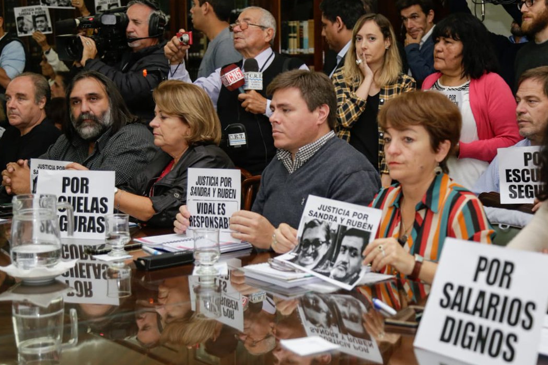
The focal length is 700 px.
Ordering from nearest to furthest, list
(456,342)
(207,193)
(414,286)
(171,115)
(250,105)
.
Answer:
(456,342) → (414,286) → (207,193) → (171,115) → (250,105)

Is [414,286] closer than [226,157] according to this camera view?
Yes

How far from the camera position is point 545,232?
1.71 meters

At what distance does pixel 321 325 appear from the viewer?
1.56 meters

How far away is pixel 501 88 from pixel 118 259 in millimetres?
2162

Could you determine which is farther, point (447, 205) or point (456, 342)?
point (447, 205)

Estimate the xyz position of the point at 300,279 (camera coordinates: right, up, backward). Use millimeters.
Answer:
(73, -265, -1931)

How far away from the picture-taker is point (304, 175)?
8.82 feet

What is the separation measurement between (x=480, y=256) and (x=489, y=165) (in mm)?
2097

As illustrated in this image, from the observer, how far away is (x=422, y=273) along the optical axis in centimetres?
184

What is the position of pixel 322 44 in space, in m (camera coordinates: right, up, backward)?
(0.37, 1.05, -5.34)

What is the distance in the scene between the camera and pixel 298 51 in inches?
218

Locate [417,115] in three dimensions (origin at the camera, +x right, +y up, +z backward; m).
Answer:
(0.43, 0.20, -2.12)

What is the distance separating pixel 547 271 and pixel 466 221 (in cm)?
76

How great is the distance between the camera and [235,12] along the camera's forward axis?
19.3ft

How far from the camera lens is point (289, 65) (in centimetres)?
412

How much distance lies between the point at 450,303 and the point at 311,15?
430 centimetres

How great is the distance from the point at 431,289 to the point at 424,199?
0.69 m

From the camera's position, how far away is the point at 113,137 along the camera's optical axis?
11.6 ft

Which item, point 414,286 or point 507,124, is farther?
point 507,124

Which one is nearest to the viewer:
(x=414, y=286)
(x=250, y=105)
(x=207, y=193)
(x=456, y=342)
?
(x=456, y=342)

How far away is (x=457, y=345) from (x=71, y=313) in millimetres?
917

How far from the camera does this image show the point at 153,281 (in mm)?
2034
